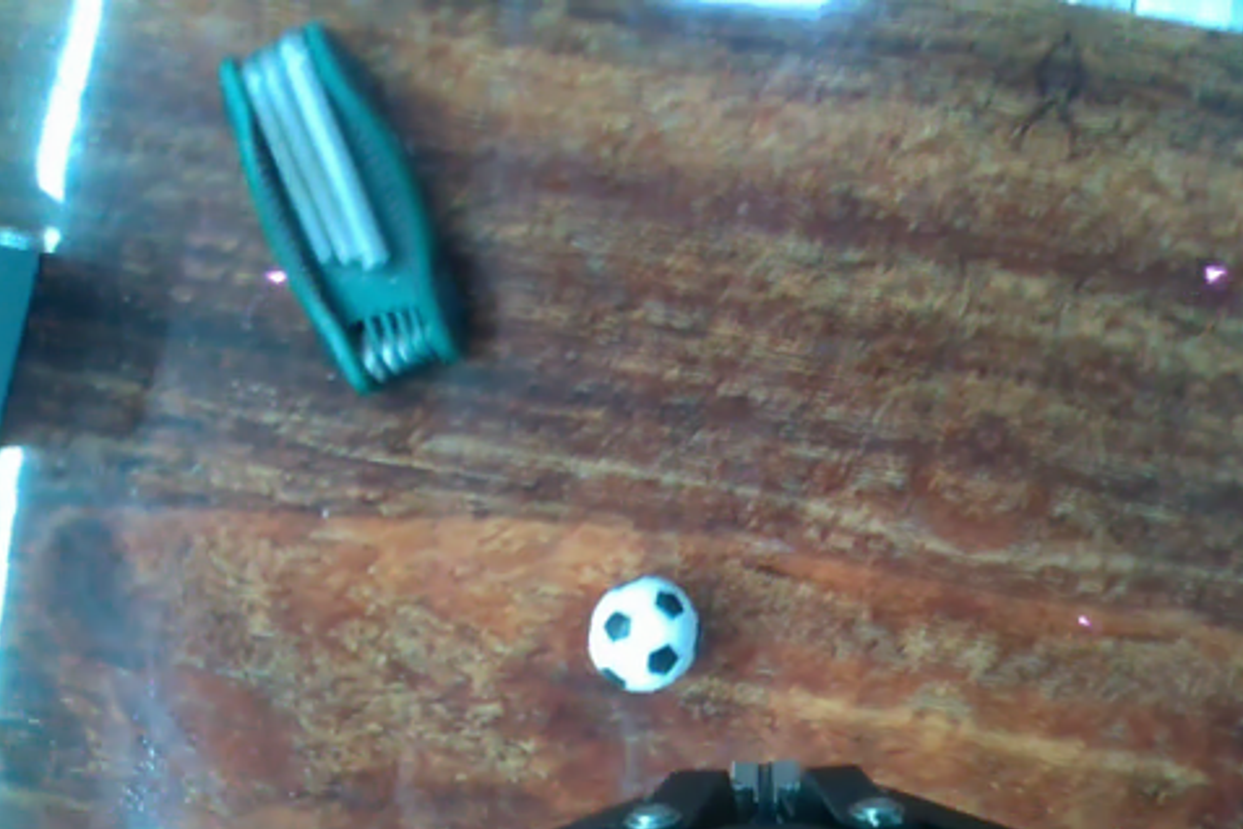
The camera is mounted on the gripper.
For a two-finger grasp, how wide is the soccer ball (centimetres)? 3.3 cm
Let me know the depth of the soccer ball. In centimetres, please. 36.2 cm
